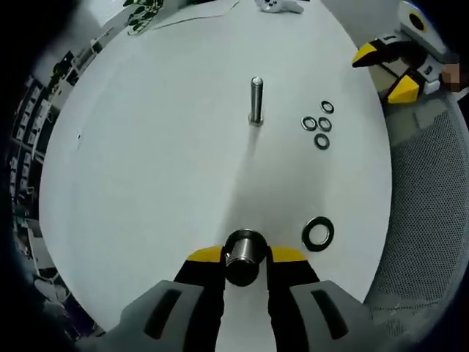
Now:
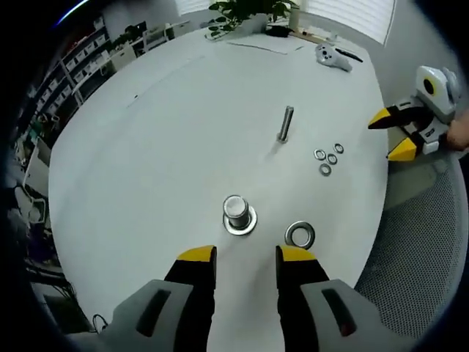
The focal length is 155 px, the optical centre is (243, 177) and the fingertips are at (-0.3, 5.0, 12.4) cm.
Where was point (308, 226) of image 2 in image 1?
[326, 221]
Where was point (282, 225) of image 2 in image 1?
[298, 225]
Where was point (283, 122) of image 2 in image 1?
[252, 99]
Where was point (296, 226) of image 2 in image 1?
[313, 223]
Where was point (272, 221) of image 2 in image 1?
[284, 221]
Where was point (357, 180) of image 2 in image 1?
[358, 141]
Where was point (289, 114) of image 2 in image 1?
[257, 89]
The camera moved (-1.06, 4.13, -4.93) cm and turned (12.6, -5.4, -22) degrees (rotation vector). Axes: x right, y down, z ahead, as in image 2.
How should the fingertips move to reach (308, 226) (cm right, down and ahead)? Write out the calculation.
Match in image 1: (326, 221)
Lens distortion: large, but it has little effect on this depth
With the camera's turn undone = (326, 221) rotated by (-12.6, 5.4, 22) degrees = (323, 302)
Disparity in y = 302 − 226 = 76 px
Pixels from centre = 302 − 177 = 125 px
Depth = (focal length × move down − pixels from centre × move ahead) ÷ disparity = (155 × 4.13 − 125 × (-4.93)) ÷ 76 = (640.15 − (-616.25)) ÷ 76 = 1256.4 ÷ 76 = 16.5 cm
Right of the camera ≈ 7.6 cm
Down from the camera ≈ 5.8 cm
Offset = (right, down, depth) − fingertips = (7.6, 5.8, 16.5) − (-0.3, 5.0, 12.4) = (7.9, 0.8, 4.1) cm
Between the fingers? no
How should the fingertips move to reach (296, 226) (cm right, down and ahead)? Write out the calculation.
Match in image 1: (313, 223)
Lens distortion: small
With the camera's turn undone = (313, 223) rotated by (-12.6, 5.4, 22) degrees = (307, 297)
Disparity in y = 297 − 226 = 71 px
Pixels from centre = 297 − 177 = 120 px
Depth = (focal length × move down − pixels from centre × move ahead) ÷ disparity = (155 × 4.13 − 120 × (-4.93)) ÷ 71 = (640.15 − (-591.6)) ÷ 71 = 1231.75 ÷ 71 = 17.3 cm
Right of the camera ≈ 6.4 cm
Down from the camera ≈ 5.8 cm
Offset = (right, down, depth) − fingertips = (6.4, 5.8, 17.3) − (-0.3, 5.0, 12.4) = (6.7, 0.8, 4.9) cm
Between the fingers? no
